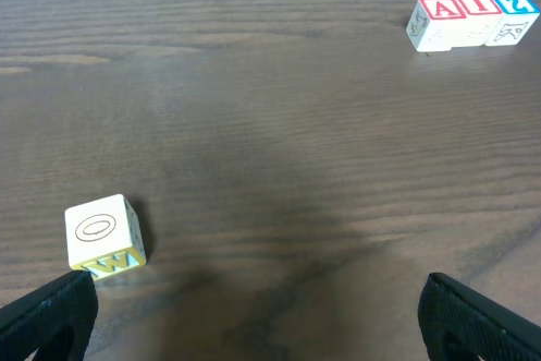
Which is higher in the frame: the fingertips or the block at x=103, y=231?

the block at x=103, y=231

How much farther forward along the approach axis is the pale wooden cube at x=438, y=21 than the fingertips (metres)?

around 0.217 metres

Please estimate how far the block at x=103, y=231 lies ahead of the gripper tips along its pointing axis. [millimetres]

around 67 millimetres

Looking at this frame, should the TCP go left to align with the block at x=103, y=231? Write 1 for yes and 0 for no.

1

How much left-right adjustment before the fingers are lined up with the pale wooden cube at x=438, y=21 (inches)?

5.5 inches right

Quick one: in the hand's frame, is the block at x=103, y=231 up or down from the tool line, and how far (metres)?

0.031 metres down

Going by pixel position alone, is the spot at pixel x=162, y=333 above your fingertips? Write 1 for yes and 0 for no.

0

